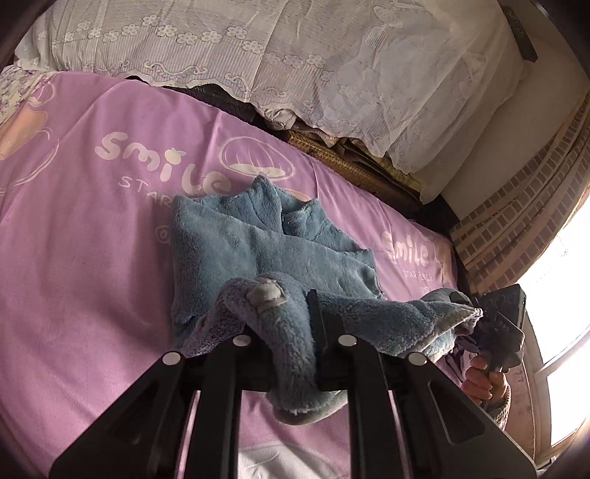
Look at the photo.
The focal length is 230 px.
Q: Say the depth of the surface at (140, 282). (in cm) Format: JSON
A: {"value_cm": 18.2}
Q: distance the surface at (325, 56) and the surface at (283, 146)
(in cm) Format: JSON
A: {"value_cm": 28.1}
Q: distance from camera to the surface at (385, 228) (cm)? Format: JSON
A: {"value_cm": 53.6}
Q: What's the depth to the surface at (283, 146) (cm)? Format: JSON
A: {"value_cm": 49.4}
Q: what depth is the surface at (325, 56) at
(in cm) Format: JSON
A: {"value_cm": 43.4}
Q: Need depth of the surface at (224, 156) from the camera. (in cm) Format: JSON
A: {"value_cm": 37.7}
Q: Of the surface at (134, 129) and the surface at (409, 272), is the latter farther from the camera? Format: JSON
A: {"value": true}
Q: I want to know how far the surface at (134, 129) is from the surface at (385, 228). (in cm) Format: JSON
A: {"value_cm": 57.7}
